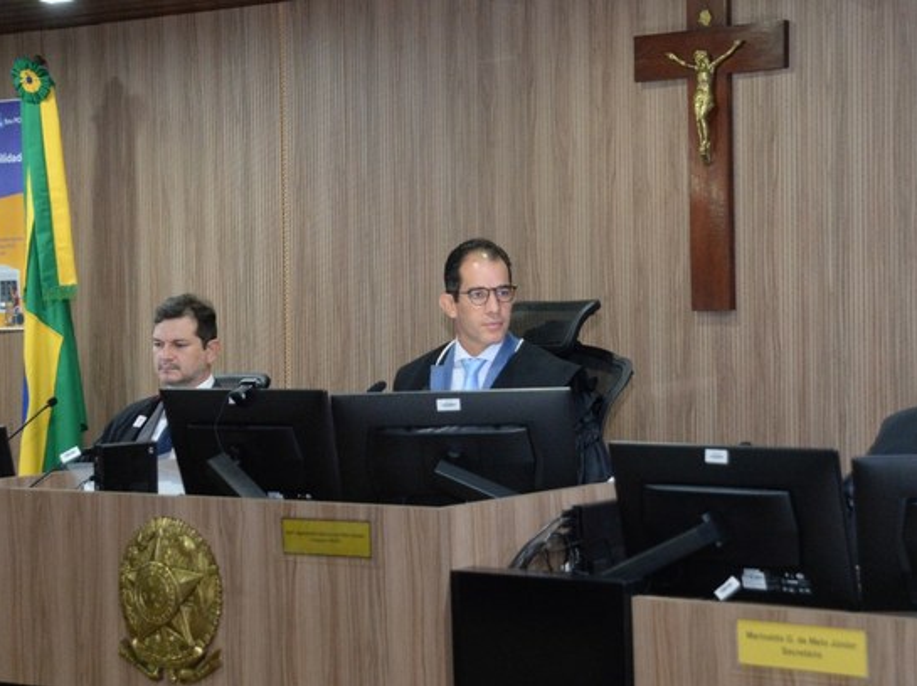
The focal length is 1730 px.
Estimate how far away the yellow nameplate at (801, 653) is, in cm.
279.9
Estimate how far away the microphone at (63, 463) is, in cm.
438.5
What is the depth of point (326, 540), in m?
3.57
